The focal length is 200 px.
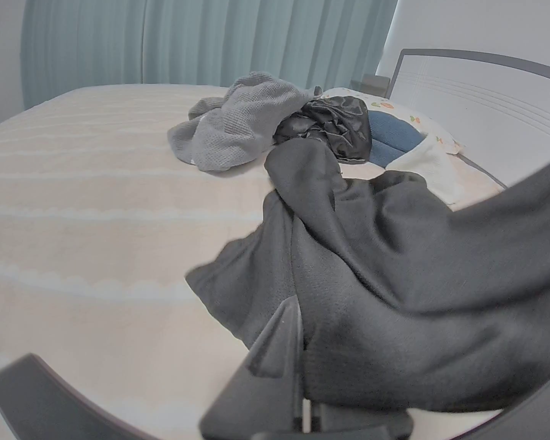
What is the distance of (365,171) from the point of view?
0.310m

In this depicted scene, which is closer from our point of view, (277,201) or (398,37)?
(277,201)

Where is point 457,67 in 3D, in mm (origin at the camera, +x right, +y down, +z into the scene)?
(737, -621, 456)

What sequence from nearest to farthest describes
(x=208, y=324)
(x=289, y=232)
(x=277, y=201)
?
1. (x=208, y=324)
2. (x=289, y=232)
3. (x=277, y=201)

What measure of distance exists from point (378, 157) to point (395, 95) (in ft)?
3.145

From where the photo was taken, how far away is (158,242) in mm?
152

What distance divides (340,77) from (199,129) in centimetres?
146.7

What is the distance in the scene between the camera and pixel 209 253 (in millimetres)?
152

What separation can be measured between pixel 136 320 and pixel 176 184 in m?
0.148

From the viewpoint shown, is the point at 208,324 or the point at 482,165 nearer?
the point at 208,324

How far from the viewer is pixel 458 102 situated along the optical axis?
49.6cm

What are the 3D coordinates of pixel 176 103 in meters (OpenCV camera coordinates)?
(-0.299, -0.327, 0.498)

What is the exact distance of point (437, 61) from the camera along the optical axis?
545 mm

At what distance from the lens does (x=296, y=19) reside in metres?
0.890

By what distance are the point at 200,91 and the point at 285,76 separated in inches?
29.07

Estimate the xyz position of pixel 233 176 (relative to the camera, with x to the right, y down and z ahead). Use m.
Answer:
(-0.051, -0.052, 0.239)

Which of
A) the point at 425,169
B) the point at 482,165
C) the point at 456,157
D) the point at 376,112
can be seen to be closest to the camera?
the point at 425,169

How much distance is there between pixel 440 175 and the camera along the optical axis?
0.250m

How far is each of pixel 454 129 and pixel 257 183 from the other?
845 millimetres

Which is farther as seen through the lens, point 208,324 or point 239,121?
point 239,121

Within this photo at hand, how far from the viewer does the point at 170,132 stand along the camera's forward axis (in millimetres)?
269

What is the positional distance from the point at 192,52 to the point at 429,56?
56.07 inches

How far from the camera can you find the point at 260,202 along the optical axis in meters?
0.208
